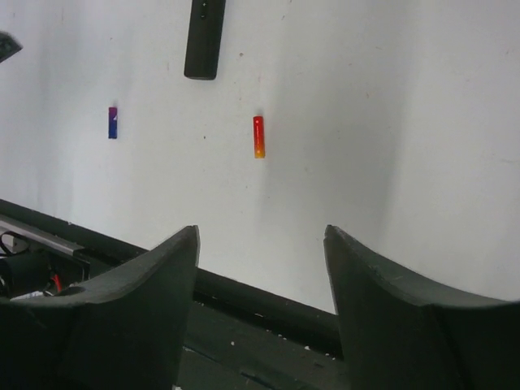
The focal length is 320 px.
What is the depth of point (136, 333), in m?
0.08
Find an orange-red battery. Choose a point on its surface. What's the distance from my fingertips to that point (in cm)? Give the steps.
Where the fingertips would meet: pixel (260, 233), depth ≈ 14.9 cm
Orange-red battery: pixel (258, 119), depth ≈ 32.8 cm
Ahead = object depth - fingertip depth = 32.8 - 14.9 = 17.9 cm
Right of the fingertips ≈ -0.4 cm
Down from the fingertips ≈ -9.6 cm
Distance = sqrt(ahead^2 + right^2 + down^2) = sqrt(17.9^2 + (-0.4)^2 + (-9.6)^2) = 20.3 cm
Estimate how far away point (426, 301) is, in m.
0.06
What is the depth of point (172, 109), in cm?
38.9
